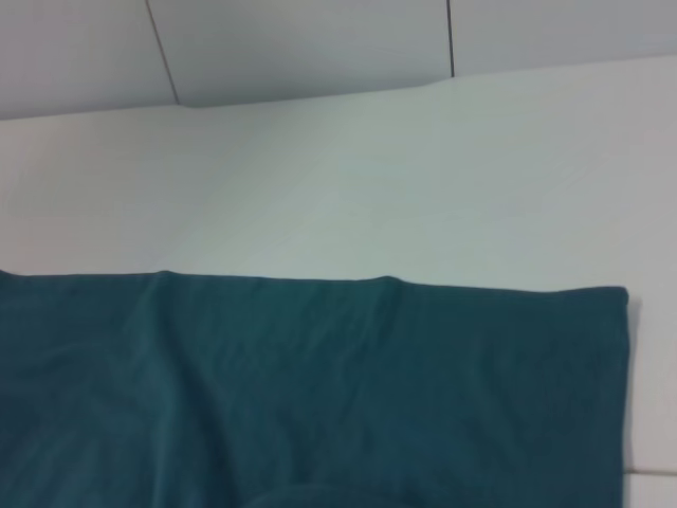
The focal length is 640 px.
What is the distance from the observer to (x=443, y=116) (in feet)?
2.352

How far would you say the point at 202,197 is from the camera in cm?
65.6

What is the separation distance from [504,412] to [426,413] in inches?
1.67

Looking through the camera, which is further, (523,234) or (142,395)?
(523,234)

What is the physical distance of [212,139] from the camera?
30.90 inches

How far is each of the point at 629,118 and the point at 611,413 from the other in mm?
387

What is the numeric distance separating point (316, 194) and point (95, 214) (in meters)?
0.235

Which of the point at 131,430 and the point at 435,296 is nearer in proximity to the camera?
the point at 131,430

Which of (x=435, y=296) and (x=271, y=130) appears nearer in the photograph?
(x=435, y=296)

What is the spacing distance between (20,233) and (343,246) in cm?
35.2

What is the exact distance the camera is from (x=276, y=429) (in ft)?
1.227

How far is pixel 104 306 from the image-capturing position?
51.3 centimetres

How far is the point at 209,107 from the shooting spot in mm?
884

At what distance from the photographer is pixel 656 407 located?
1.120 feet

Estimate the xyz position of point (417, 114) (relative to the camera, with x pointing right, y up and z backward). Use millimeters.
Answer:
(83, 162, -736)

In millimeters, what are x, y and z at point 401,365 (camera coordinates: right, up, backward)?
(35, -68, -400)

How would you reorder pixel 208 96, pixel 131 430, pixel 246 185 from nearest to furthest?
1. pixel 131 430
2. pixel 246 185
3. pixel 208 96

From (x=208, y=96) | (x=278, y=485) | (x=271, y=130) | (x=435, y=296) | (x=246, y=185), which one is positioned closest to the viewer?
(x=278, y=485)

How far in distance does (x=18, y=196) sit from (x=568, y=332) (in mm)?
628

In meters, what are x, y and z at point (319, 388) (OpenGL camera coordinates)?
(-0.015, -0.082, -0.395)

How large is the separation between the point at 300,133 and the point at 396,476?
497mm

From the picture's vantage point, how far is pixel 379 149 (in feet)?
2.222

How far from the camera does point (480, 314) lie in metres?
0.427
